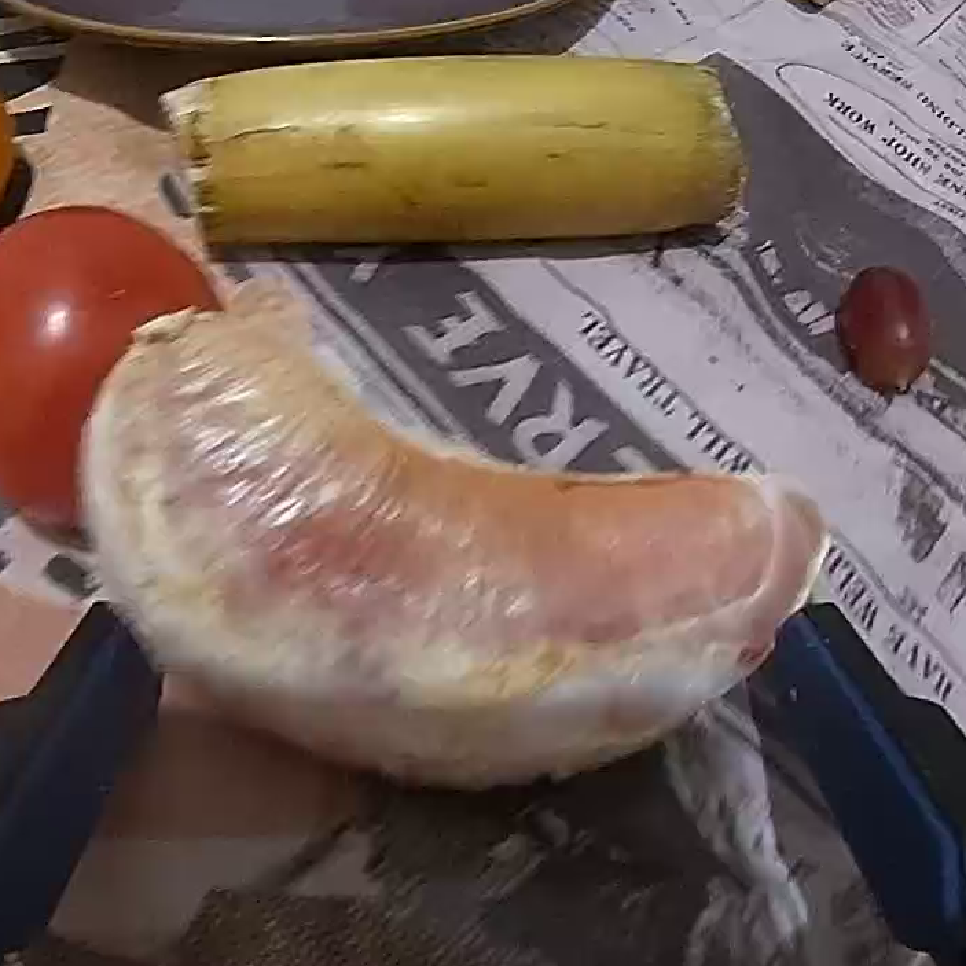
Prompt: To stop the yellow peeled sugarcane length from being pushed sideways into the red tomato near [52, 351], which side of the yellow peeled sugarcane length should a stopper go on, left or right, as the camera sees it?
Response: left

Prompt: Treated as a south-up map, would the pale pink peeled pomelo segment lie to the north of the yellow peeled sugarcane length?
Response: yes

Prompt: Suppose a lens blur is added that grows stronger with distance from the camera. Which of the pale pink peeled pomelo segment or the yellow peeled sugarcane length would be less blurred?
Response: the pale pink peeled pomelo segment

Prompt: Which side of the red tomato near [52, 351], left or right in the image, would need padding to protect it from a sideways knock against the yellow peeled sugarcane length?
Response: right

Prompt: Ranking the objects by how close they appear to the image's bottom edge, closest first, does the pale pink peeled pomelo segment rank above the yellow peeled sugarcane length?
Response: yes

